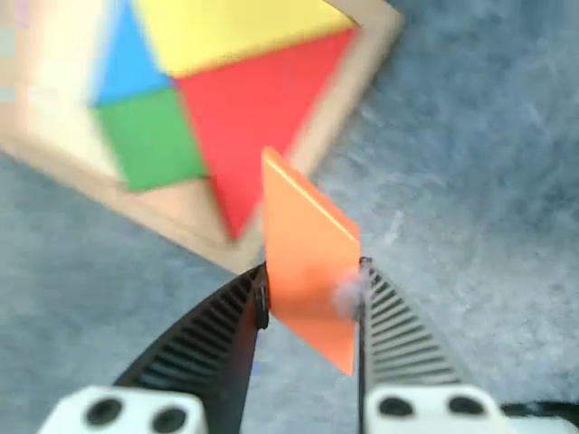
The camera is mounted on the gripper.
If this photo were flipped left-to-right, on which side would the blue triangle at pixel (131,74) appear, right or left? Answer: right
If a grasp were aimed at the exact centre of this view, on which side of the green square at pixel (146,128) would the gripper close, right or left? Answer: right
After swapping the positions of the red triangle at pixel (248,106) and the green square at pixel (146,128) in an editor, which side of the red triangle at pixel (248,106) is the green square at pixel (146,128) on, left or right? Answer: right
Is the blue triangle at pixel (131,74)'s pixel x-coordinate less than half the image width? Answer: yes
